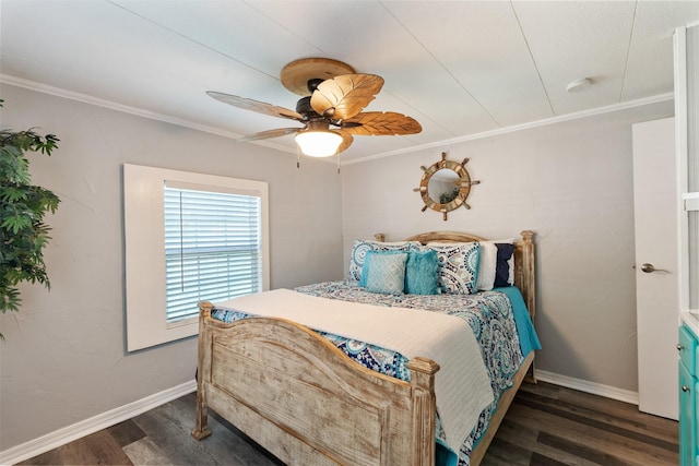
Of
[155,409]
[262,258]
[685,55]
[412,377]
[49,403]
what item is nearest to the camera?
[412,377]

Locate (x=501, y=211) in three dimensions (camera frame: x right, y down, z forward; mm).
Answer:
(1433, -205, 2986)

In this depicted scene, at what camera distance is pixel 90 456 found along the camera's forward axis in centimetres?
192

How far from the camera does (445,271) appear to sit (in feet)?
8.64

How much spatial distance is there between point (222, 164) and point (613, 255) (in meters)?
3.38

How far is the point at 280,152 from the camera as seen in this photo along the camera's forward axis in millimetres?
3465

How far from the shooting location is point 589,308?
258cm

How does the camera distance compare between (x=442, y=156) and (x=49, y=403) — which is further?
(x=442, y=156)

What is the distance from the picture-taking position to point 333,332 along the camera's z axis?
4.96 feet

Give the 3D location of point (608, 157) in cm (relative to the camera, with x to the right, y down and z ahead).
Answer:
(204, -59, 250)

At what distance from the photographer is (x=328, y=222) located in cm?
402

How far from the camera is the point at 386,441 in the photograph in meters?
1.22

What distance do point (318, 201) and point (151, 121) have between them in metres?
1.89

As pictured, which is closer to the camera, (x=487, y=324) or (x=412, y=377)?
(x=412, y=377)

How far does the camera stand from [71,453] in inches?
76.9

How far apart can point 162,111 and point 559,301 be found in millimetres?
3609

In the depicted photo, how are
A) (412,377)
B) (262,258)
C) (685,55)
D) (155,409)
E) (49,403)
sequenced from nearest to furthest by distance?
(412,377), (685,55), (49,403), (155,409), (262,258)

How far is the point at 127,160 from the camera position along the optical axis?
93.4 inches

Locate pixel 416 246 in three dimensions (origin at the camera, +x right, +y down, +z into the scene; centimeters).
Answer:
(63, 12, 299)

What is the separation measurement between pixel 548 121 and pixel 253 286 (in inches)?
122

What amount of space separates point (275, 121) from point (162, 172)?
995 millimetres

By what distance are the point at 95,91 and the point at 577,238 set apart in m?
3.73

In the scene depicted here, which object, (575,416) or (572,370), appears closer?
(575,416)
